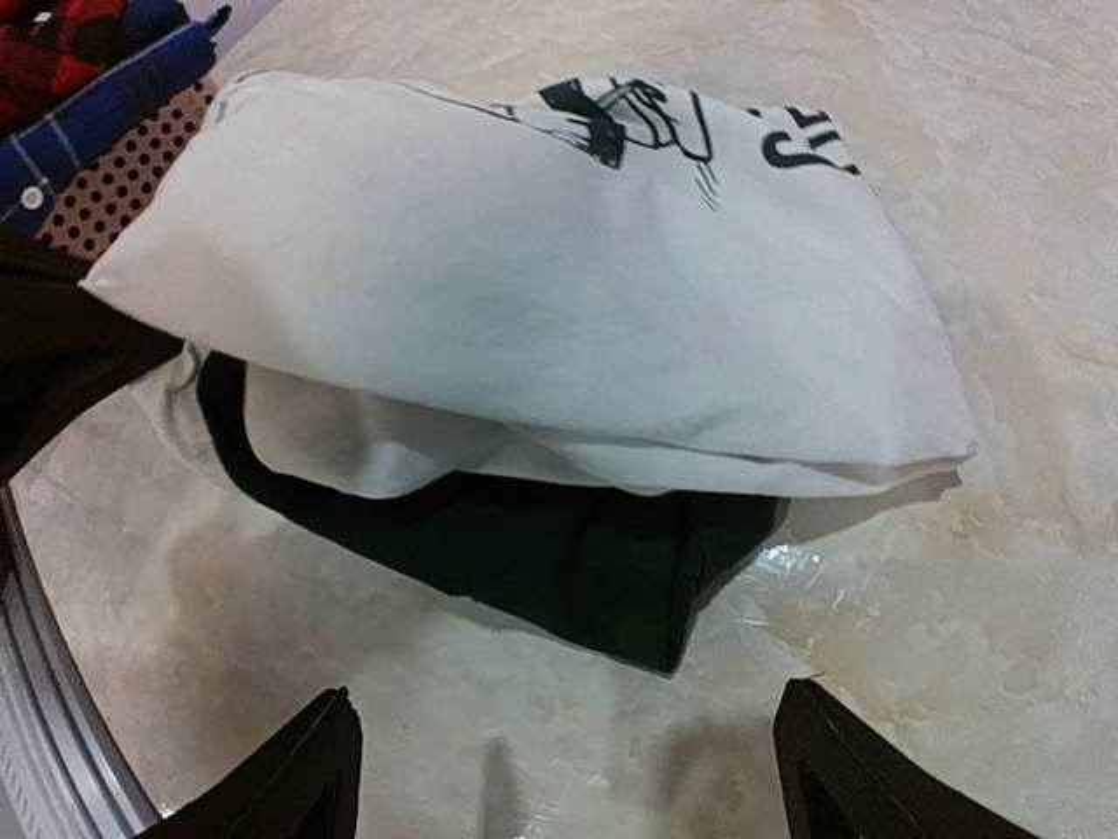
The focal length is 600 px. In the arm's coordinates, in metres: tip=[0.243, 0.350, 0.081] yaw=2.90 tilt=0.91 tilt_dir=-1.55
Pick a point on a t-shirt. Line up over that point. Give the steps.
T-shirt: pixel (526, 263)
Going straight down, the gripper lands at: (644, 703)
Gap right in the image ≈ -0.006 m
Gap up in the image ≈ 0.093 m
Image right, in the arm's axes = (cos(yaw), sin(yaw)) = (cos(2.90), sin(2.90)) = (-0.971, 0.239)
Image up, in the arm's axes = (-sin(yaw), cos(yaw)) = (-0.239, -0.971)
Move = gap right * image right + gap up * image up = -0.006 * (-0.971, 0.239) + 0.093 * (-0.239, -0.971) = (-0.016, -0.092) m
New position = tip + move = (0.243, 0.350) + (-0.016, -0.092) = (0.227, 0.258) m
Distance to move = sqrt((-0.016)^2 + (-0.092)^2) = 0.093 m
Already lined up (within 0.02 m)? 0.093 >= 0.02, so no
